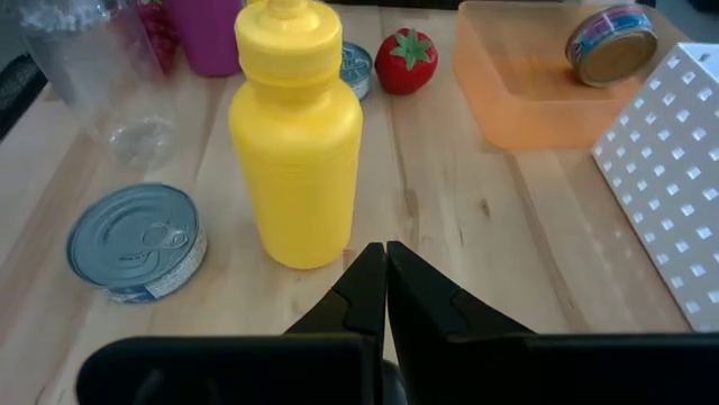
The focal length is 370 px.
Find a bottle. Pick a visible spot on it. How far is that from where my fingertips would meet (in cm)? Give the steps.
Where the fingertips would meet: at (393, 262), depth ≈ 10.9 cm
Bottle: at (296, 111), depth ≈ 17.7 cm
Forward = object depth - fingertip depth = 17.7 - 10.9 = 6.8 cm
Right of the fingertips ≈ -4.0 cm
Down from the fingertips ≈ -6.1 cm
Distance = √(forward² + right² + down²) = √(6.8² + (-4.0)² + (-6.1)²) = 10.0 cm
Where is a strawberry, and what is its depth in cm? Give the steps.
Position in the image: (408, 56)
Opposite edges: (379, 79), (432, 43)
Size in pixels = √((432 - 379)² + (79 - 43)²) = 64 px
Real size ≈ 6.6 cm
Distance = focal length · real size / size in pixels = 370 · 6.6 / 64 = 38.2 cm
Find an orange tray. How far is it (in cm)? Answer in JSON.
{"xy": [540, 111], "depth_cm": 33.2}
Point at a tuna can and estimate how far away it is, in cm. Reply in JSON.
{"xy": [610, 48], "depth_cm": 40.8}
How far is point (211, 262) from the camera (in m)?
0.28
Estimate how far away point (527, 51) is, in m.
0.49
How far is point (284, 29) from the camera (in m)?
0.15
